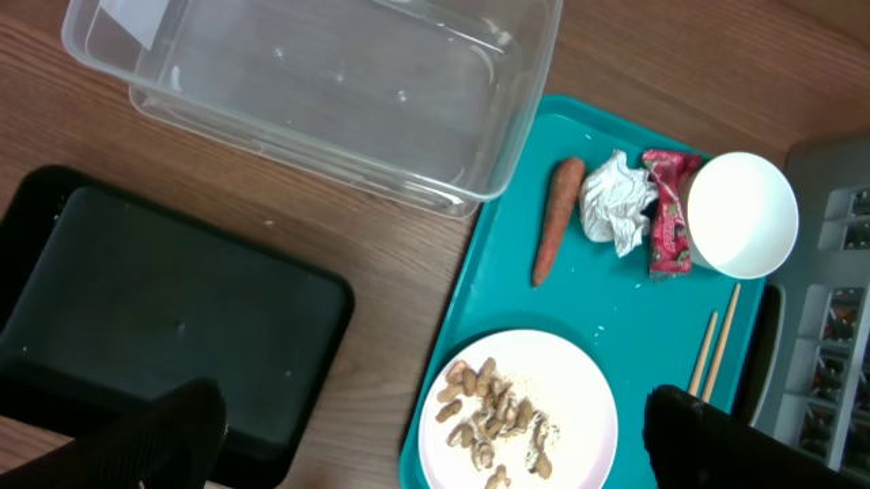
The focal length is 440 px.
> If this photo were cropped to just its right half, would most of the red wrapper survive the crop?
Yes
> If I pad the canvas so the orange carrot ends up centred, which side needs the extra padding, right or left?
Right
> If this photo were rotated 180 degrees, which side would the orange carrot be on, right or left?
Left
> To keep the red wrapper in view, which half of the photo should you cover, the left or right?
Left
